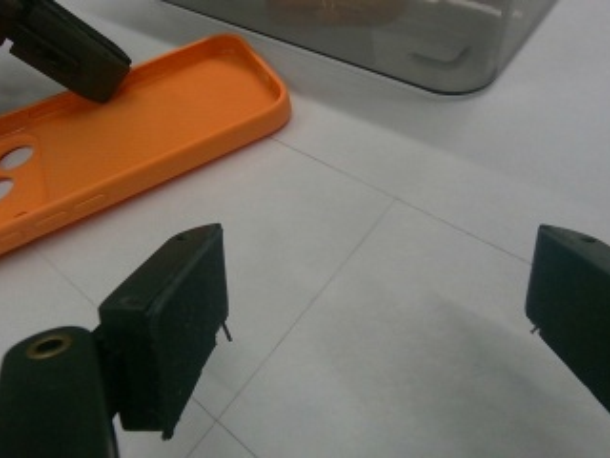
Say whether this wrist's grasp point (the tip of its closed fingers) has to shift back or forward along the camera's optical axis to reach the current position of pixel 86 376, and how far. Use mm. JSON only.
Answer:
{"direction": "back", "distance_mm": 55}

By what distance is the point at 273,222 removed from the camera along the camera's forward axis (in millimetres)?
153

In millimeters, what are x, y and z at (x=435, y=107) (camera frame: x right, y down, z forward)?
(56, -52, 172)

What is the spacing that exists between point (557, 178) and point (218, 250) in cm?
12.3

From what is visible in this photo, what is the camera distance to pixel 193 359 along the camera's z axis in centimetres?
7.8

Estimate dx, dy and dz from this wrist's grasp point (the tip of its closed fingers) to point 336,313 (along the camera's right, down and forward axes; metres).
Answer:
(-0.008, 0.020, 0.018)

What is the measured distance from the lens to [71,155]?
7.43 inches

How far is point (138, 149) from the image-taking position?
0.604 ft

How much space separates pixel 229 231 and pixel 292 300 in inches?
1.50

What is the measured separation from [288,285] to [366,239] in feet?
0.10

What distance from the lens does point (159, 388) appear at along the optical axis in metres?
0.07

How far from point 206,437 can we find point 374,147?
0.12m

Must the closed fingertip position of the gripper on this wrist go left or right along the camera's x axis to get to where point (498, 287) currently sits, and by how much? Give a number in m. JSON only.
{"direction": "right", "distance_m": 0.042}

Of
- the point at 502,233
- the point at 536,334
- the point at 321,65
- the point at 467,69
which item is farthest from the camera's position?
the point at 321,65

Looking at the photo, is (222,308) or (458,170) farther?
(458,170)

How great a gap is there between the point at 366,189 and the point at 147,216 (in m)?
0.09

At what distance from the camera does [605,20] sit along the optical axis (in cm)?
18.8

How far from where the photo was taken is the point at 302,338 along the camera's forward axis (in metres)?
0.13

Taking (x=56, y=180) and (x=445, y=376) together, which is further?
(x=56, y=180)

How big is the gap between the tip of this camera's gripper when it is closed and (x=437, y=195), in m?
0.05

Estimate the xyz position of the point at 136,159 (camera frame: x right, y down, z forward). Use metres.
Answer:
(-0.071, -0.029, 0.181)

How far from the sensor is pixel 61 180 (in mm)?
181

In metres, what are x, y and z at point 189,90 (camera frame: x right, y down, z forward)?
(-0.055, -0.066, 0.203)

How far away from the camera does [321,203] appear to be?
155 millimetres

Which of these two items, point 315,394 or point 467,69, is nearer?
point 315,394

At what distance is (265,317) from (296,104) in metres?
0.10

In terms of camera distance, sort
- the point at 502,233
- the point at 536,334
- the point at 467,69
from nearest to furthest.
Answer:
the point at 536,334, the point at 502,233, the point at 467,69
